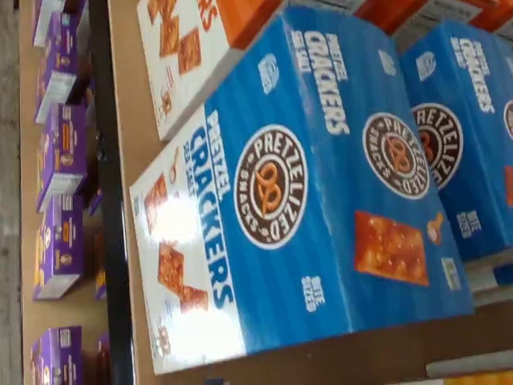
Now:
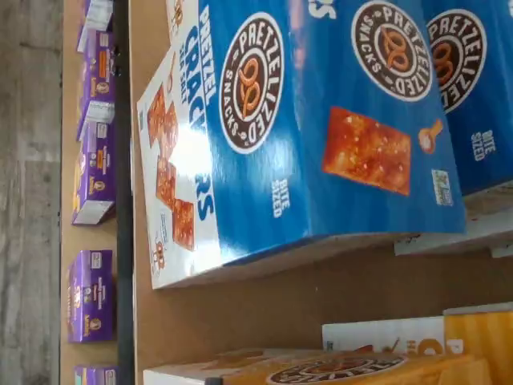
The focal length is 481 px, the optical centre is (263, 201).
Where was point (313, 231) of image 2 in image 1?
[353, 327]
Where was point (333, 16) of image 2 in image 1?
[347, 131]
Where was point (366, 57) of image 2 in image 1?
[377, 164]
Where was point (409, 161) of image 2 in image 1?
[423, 253]
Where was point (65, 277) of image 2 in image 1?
[28, 357]
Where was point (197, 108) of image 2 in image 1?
[208, 202]
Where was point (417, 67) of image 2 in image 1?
[416, 167]
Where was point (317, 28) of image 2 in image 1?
[336, 143]
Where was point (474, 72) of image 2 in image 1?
[453, 159]
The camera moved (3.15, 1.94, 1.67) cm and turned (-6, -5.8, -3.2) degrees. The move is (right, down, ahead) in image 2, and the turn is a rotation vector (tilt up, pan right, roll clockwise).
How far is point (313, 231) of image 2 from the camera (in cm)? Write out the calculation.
Match in image 1: (353, 327)
Lens distortion: small
Without the rotation = (353, 327) rotated by (6, 5.8, 3.2) degrees = (396, 283)
Shift in x = 396 - 313 = 83 px
Pixels from centre = 396 - 263 = 133 px
Depth = (focal length × move right - pixels from centre × move ahead) / shift = (481 × 3.15 - 133 × 1.67) / 83 = (1515.15 - 222.11) / 83 = 1293.04 / 83 = 15.6 cm
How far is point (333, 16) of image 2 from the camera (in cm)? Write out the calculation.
Match in image 1: (347, 131)
Lens distortion: small
Without the rotation = (347, 131) rotated by (6, 5.8, 3.2) degrees = (406, 83)
Shift in x = 406 - 333 = 73 px
Pixels from centre = 406 - 263 = 143 px
Depth = (focal length × move right - pixels from centre × move ahead) / shift = (481 × 3.15 - 143 × 1.67) / 73 = (1515.15 - 238.81) / 73 = 1276.34 / 73 = 17.5 cm
